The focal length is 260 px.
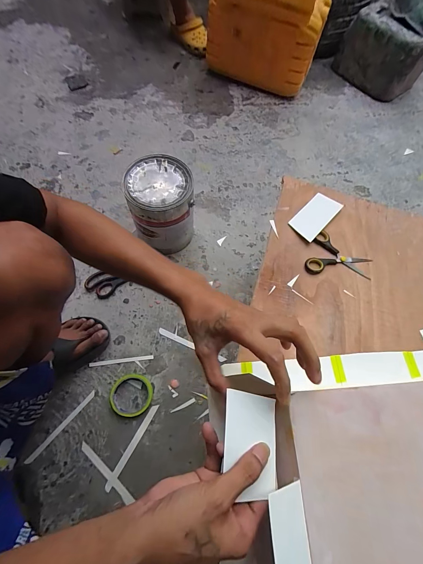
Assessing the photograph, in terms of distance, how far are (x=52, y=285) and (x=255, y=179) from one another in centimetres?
77.6

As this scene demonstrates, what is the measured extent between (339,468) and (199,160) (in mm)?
911

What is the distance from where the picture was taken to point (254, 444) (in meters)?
0.260

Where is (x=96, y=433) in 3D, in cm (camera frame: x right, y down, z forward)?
(-25.5, 33.7, 58.4)

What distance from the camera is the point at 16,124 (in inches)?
36.79

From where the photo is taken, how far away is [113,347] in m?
0.656

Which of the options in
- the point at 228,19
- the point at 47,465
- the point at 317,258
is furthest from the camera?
the point at 228,19

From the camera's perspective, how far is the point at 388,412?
282 mm

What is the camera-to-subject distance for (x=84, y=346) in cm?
61.3

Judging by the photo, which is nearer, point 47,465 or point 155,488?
point 155,488

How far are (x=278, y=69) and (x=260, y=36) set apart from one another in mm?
144

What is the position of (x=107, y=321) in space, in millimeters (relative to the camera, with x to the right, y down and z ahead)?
(-269, 102, 683)

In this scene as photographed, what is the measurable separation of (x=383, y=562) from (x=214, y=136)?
1087mm

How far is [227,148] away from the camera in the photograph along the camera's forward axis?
943 millimetres

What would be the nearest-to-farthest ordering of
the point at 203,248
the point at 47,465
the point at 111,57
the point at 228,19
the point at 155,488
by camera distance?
the point at 155,488 → the point at 47,465 → the point at 203,248 → the point at 228,19 → the point at 111,57

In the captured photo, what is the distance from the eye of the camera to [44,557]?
0.226 m

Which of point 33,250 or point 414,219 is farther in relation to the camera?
point 414,219

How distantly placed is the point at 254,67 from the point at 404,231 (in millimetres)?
992

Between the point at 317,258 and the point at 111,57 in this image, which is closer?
the point at 317,258

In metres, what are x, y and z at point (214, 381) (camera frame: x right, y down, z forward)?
(0.004, 0.109, 0.287)

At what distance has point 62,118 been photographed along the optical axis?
960 mm

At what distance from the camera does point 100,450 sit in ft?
1.882

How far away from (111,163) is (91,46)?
0.710 m
